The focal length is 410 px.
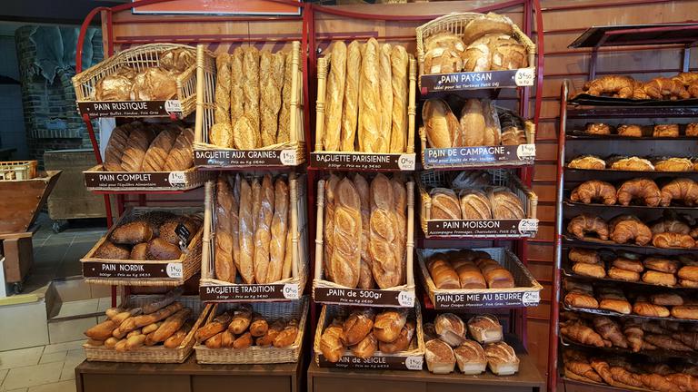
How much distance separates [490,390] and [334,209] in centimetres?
120

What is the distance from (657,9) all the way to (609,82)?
0.61 m

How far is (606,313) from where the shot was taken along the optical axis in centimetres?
238

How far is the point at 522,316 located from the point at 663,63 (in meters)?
1.77

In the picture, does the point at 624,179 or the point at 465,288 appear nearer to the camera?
the point at 465,288

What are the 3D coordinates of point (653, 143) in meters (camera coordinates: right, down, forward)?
(1.89, -0.33, 2.58)

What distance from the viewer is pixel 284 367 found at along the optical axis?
2.14 meters

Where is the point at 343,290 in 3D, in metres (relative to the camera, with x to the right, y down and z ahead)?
(-0.03, 0.48, 2.07)

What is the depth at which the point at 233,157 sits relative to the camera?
2.02 m

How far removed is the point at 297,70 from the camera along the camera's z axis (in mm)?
2150

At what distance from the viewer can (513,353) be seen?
206cm

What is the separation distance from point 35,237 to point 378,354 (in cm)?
557

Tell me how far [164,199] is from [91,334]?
2.98 feet

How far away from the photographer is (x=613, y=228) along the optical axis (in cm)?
243

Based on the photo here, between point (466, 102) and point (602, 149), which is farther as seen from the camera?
point (602, 149)

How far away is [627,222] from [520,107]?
2.96 ft

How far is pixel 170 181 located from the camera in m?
2.07

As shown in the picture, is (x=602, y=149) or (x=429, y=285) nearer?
(x=429, y=285)

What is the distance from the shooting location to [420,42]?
2.12 meters

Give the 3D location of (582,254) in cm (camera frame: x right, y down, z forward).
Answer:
(141, 36, 251)

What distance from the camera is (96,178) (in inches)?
83.0
